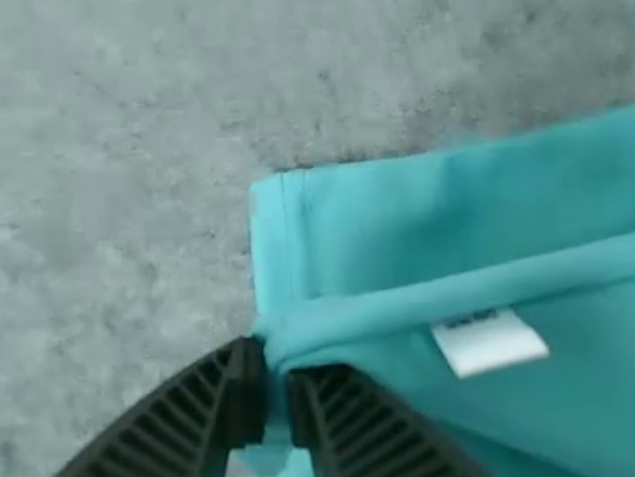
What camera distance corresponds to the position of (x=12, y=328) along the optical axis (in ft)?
0.761

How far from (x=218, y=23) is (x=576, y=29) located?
0.122 metres

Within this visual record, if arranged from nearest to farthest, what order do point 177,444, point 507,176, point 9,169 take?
point 177,444 → point 507,176 → point 9,169

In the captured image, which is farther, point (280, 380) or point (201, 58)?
point (201, 58)

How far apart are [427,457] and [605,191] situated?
11.7cm

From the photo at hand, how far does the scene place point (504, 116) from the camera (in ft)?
0.710

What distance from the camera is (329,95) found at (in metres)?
0.232

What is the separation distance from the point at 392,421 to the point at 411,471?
0.012 m

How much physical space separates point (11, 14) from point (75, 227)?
98 millimetres

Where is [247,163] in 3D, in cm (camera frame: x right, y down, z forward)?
(-2.4, -2.5, 23.1)

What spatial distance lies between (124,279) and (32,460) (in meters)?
0.063

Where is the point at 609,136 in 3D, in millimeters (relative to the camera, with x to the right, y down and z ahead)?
(80, -28, 189)

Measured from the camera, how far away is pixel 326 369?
12.4 cm

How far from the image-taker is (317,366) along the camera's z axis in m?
0.126

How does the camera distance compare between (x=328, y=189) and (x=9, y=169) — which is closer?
(x=328, y=189)

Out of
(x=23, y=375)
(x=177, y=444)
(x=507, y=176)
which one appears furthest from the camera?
(x=23, y=375)

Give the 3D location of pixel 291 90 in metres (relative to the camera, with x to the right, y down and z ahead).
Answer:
(-0.009, -0.050, 0.235)

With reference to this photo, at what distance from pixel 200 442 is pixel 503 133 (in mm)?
149

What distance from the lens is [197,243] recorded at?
0.226 metres

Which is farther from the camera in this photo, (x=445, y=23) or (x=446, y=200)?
(x=445, y=23)

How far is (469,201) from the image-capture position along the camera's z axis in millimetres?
191

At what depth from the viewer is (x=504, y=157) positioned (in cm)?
19.2

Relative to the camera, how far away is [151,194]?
235 mm
